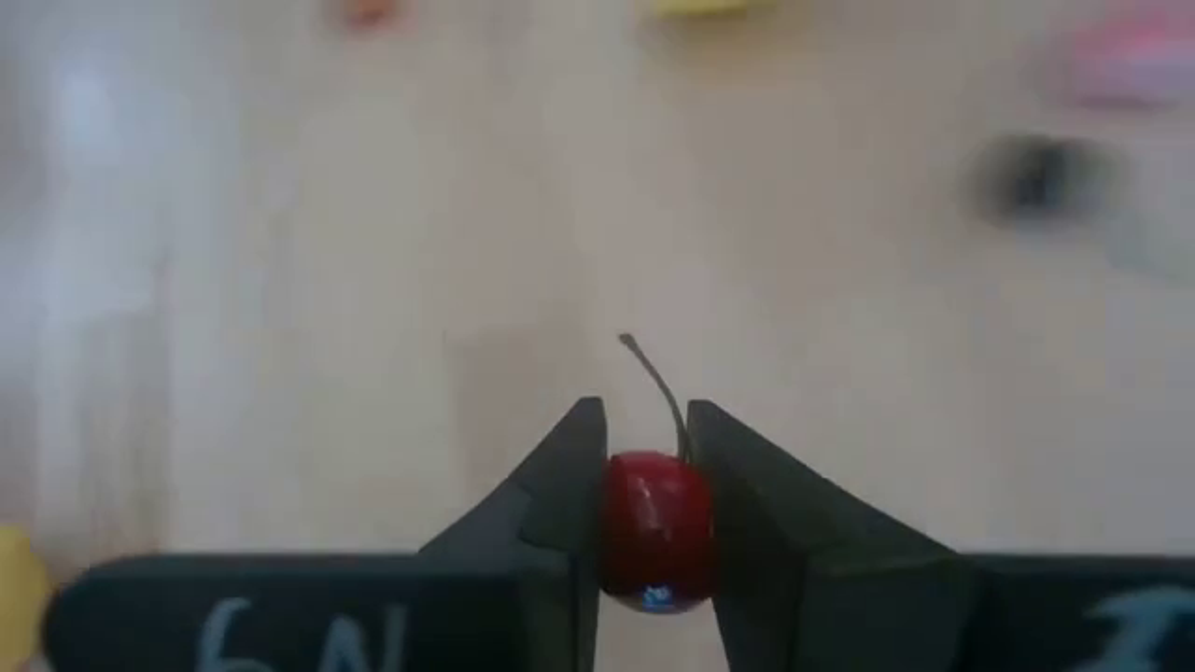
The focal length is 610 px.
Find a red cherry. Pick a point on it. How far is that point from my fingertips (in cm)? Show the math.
Where the fingertips would meet: at (658, 440), depth ~ 10.9 cm
Red cherry: at (652, 527), depth ~ 8.2 cm
Forward = object depth - fingertip depth = 8.2 - 10.9 = -2.7 cm
Right of the fingertips ~ -0.3 cm
Down from the fingertips ~ 0.7 cm
Distance = sqrt(forward**2 + right**2 + down**2) = sqrt((-2.7)**2 + (-0.3)**2 + 0.7**2) = 2.8 cm
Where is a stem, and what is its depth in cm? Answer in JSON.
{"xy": [661, 387], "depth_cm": 17.9}
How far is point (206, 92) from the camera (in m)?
0.237
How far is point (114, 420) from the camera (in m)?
0.198
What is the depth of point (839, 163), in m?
0.194
